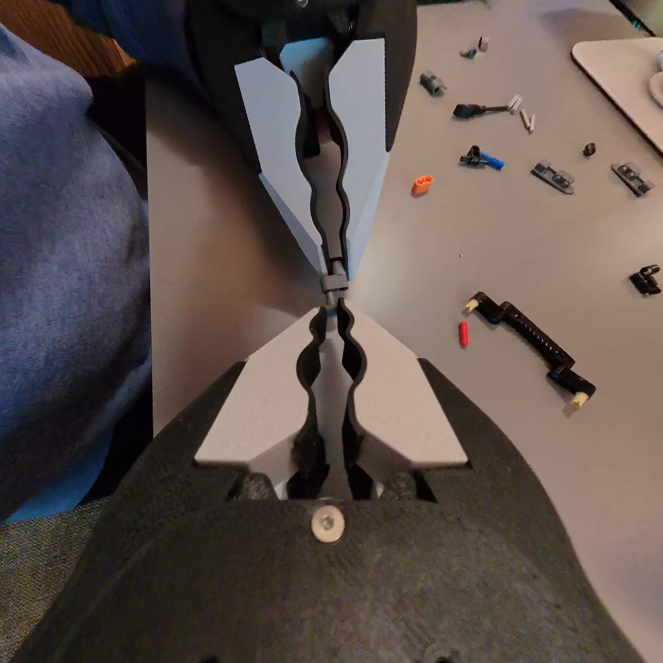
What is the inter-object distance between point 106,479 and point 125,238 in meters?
0.22

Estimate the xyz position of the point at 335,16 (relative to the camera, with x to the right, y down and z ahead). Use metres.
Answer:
(0.001, -0.127, 0.112)

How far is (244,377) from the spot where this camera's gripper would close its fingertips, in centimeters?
7.7

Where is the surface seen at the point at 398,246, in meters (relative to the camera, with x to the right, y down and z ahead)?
(0.048, -0.061, 0.200)

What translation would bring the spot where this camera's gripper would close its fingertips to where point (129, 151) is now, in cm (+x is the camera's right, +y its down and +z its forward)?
(-16.6, -13.3, 7.5)

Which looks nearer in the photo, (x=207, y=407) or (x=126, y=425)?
(x=207, y=407)

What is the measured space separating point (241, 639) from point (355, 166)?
15.5 cm

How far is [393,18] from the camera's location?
113 mm

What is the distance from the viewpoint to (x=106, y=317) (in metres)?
0.14

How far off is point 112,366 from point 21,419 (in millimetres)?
40

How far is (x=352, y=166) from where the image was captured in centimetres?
13.3

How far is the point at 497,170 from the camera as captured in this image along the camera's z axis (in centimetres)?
23.8

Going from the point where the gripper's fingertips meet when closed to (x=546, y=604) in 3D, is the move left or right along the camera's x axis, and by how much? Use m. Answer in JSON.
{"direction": "right", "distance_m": 0.031}

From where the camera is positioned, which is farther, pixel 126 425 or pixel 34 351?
pixel 126 425

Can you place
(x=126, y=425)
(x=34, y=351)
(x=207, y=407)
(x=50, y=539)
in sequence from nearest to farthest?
(x=207, y=407)
(x=34, y=351)
(x=126, y=425)
(x=50, y=539)

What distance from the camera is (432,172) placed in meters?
0.23

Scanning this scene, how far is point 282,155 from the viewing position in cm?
13.0

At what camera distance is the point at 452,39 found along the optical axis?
304 millimetres

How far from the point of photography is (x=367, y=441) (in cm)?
6.9

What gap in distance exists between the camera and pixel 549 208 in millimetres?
228

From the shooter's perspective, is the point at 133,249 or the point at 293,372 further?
the point at 133,249

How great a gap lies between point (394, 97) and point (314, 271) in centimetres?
9.8

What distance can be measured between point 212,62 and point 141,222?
0.356 feet

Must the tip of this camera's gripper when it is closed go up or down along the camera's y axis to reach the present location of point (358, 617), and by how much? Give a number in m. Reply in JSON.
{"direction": "down", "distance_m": 0.056}

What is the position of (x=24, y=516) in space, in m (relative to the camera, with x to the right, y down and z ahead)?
(-0.253, 0.152, 0.229)

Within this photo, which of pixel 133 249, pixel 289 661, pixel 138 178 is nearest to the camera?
pixel 289 661

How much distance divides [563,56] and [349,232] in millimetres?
401
